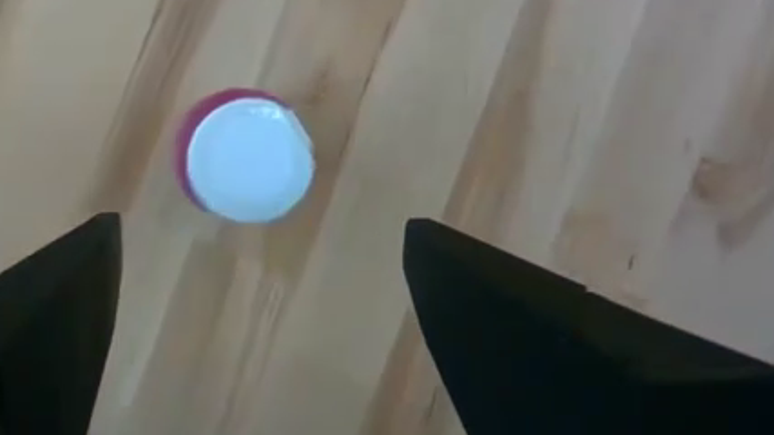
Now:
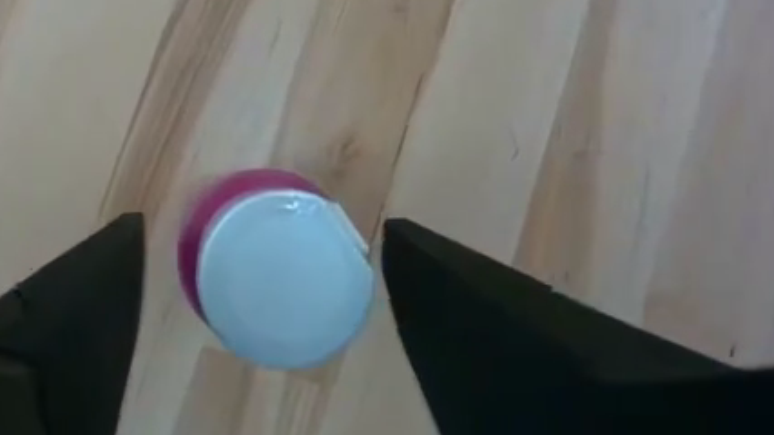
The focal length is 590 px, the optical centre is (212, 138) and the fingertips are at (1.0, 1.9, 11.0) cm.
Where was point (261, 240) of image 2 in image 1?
[233, 133]
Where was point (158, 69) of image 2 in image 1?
[165, 5]
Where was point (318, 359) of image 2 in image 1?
[276, 218]
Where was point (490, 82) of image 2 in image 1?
[448, 27]
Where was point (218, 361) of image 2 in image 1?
[205, 252]
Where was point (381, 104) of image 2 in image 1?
[354, 40]
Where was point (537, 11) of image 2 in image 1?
out of view
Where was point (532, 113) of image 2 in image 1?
[482, 56]
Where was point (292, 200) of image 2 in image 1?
[258, 105]
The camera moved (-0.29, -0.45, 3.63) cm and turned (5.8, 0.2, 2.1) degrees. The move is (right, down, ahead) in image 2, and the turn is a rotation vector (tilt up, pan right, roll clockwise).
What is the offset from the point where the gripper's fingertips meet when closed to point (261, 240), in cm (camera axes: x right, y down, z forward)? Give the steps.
In image 1: (233, 133)
Lens distortion: small
Corrected for the turn = (233, 133) rotated by (-5.8, -0.2, -2.1) degrees = (232, 192)
Parallax in y = 192 - 240 = -48 px
Pixels from centre = 192 - 138 = 54 px
Depth = (focal length · move down - pixels from centre · move ahead) / parallax = (590 · (-0.45) - 54 · 3.63) / (-48) = (-265.5 - 196.02) / (-48) = -461.52 / (-48) = 9.6 cm
Right of the camera = (x - centre x) · depth / focal length = (261 - 212) · 9.6 / 590 = 0.8 cm
Down from the camera = (y - centre y) · depth / focal length = (240 - 138) · 9.6 / 590 = 1.7 cm
Offset = (right, down, depth) - fingertips = (0.8, 1.7, 9.6) - (1.0, 1.9, 11.0) = (-0.2, -0.2, -1.4) cm
Is that point where the fingertips would close? yes
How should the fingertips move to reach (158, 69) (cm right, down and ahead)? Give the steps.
In image 1: (165, 5)
Lens distortion: small
Corrected for the turn = (165, 5) rotated by (-5.8, -0.2, -2.1) degrees = (160, 68)
Parallax in x = 160 - 158 = 2 px, too small to triangulate
Estimated depth ≈ 18.6 cm
Right of the camera = (x - centre x) · depth / focal length = (158 - 212) · 18.6 / 590 = -1.7 cm
Down from the camera = (y - centre y) · depth / focal length = (69 - 138) · 18.6 / 590 = -2.2 cm
Offset = (right, down, depth) - fingertips = (-1.7, -2.2, 18.6) - (1.0, 1.9, 11.0) = (-2.7, -4.1, 7.6) cm
Is that point where the fingertips would close? no
